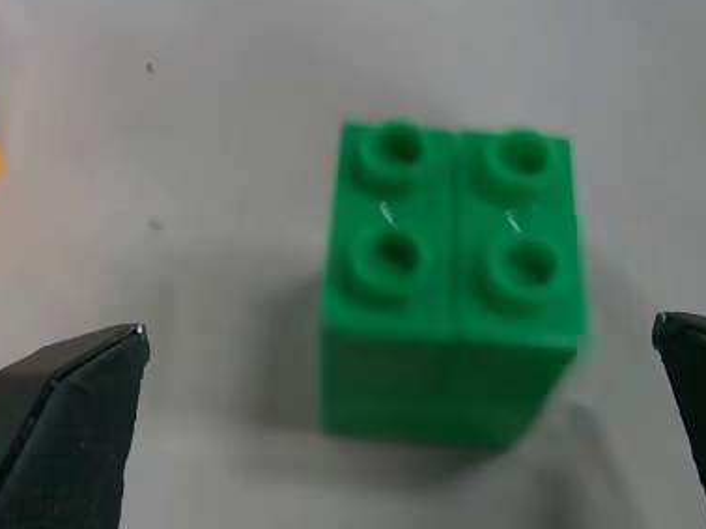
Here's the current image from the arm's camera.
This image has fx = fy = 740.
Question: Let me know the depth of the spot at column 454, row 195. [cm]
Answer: 10 centimeters

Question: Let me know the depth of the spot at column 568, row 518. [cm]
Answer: 10 centimeters

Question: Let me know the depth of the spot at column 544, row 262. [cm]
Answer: 9 centimeters

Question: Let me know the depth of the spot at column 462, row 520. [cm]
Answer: 10 centimeters

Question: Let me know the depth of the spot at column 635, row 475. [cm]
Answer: 11 centimeters

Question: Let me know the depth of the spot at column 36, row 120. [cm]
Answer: 14 centimeters

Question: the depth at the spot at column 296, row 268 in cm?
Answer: 12 centimeters

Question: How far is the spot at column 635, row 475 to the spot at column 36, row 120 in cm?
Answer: 12 centimeters

